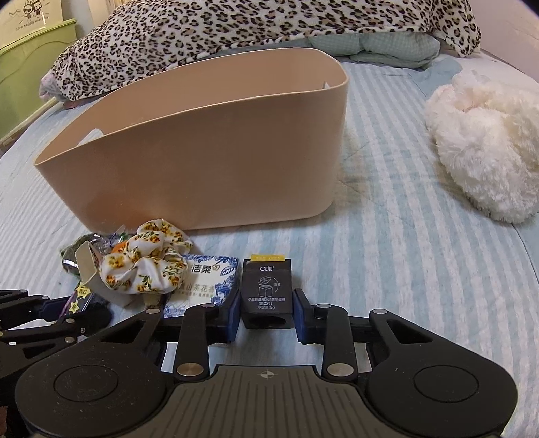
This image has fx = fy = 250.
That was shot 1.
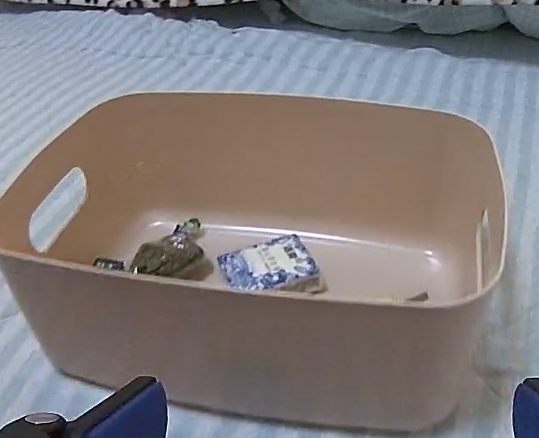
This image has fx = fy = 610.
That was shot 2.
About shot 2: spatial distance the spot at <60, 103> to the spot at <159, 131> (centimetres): 27
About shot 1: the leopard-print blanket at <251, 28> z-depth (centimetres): 52
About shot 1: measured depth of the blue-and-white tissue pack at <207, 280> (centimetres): 17
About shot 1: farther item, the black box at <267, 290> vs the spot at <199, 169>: spot at <199, 169>
